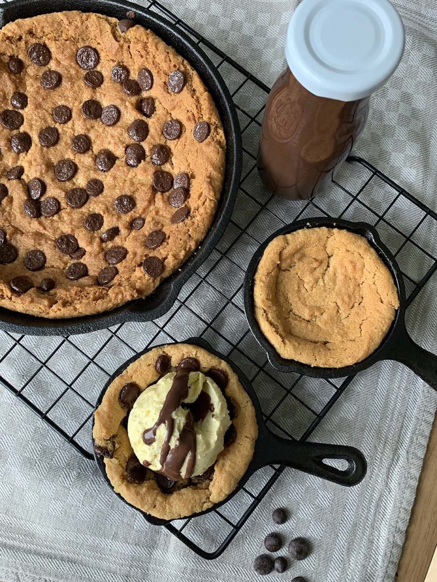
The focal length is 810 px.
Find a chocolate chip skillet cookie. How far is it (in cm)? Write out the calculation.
Position in the image: (174, 431)
Opposite edges: (161, 518), (190, 345)
Size in pixels = sqrt((190 - 161)^2 + (518 - 345)^2) = 175 px
Physical size: about 10.1 cm
Depth = focal length * physical size / size in pixels = 810 * 10.1 / 175 = 46.7 cm
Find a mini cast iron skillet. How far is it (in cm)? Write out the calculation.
Position in the image: (268, 444)
Opposite edges: (98, 398), (366, 470)
Size in pixels = sqrt((366 - 98)^2 + (470 - 398)^2) = 278 px
Physical size: about 16.2 cm
Depth = focal length * physical size / size in pixels = 810 * 16.2 / 278 = 47.2 cm
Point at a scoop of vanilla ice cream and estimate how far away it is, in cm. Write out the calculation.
Position in the image: (201, 425)
Opposite edges: (128, 435), (226, 409)
Size in pixels = sqrt((226 - 128)^2 + (435 - 409)^2) = 101 px
Physical size: about 5.7 cm
Depth = focal length * physical size / size in pixels = 810 * 5.7 / 101 = 45.7 cm
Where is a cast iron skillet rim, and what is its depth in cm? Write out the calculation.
Position in the image: (306, 368)
Opposite edges: (293, 371), (362, 222)
Size in pixels = sqrt((362 - 293)^2 + (371 - 222)^2) = 164 px
Physical size: about 9.7 cm
Depth = focal length * physical size / size in pixels = 810 * 9.7 / 164 = 47.9 cm
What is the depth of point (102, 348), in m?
0.525
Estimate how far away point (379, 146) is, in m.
0.552
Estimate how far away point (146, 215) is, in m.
0.485
